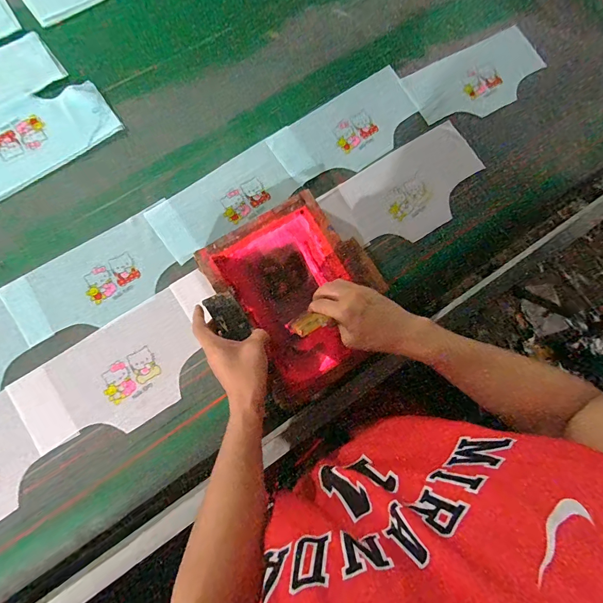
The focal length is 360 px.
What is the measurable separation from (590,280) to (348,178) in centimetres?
138.5

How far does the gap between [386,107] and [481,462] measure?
582 millimetres

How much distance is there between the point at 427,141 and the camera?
622 millimetres

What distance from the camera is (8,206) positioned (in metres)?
0.57

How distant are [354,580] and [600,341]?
5.488 ft

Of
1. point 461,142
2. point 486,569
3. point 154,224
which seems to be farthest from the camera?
point 461,142

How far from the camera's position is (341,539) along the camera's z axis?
0.29m

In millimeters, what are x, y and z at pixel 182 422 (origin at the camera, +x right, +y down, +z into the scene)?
(-174, 177, 528)

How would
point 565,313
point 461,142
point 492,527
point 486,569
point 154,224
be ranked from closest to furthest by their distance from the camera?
point 486,569 < point 492,527 < point 154,224 < point 461,142 < point 565,313

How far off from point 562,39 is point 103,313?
1.10 meters

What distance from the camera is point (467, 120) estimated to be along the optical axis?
2.149 feet

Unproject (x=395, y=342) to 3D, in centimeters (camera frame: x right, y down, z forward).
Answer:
(11.6, 5.1, 44.5)

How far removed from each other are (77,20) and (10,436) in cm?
69.1

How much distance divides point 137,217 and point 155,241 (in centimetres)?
5.2

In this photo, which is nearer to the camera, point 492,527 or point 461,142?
point 492,527

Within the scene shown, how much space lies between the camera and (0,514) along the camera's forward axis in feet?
1.58

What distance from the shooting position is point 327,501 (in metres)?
0.40

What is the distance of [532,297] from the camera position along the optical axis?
5.040 ft

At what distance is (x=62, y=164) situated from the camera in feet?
1.94

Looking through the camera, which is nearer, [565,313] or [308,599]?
[308,599]

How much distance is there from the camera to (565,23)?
80.4 cm

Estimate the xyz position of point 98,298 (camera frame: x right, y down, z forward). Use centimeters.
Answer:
(-30.7, -0.5, 54.2)
